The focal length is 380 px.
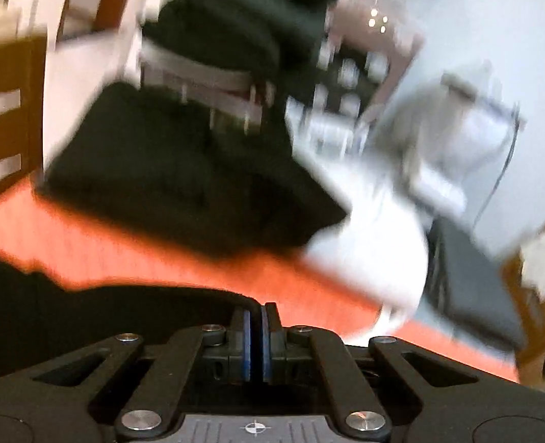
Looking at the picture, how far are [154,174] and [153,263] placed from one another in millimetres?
96

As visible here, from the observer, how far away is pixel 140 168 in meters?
0.387

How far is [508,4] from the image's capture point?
82.0cm

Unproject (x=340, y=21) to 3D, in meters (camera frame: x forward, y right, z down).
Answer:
(0.801, 0.164, -0.468)

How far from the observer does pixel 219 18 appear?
1.427ft

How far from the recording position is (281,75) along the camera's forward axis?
1.579 ft

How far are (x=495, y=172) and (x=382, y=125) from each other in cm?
43.7

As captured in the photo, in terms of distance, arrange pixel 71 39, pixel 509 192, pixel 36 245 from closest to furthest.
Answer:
pixel 36 245, pixel 509 192, pixel 71 39

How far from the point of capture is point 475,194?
3.850 ft

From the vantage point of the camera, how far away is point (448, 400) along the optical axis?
65mm

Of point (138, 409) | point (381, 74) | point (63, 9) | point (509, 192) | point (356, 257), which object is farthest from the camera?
point (63, 9)

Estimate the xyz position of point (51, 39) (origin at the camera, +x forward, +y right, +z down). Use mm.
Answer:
(2239, -1609, -1342)

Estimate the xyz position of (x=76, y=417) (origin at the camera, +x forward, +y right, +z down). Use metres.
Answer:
(0.056, -0.035, 0.036)

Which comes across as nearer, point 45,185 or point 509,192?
point 45,185

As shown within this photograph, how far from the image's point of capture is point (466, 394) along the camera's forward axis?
6.6cm

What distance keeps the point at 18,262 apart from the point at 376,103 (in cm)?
83.5

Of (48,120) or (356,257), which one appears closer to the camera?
(356,257)

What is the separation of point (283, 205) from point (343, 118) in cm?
63.2

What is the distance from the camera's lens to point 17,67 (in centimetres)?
43.7

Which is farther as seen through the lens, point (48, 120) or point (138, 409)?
point (48, 120)

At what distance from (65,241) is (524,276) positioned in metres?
1.326

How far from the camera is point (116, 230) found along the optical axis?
40.7cm

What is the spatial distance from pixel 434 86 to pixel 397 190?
1.183 ft
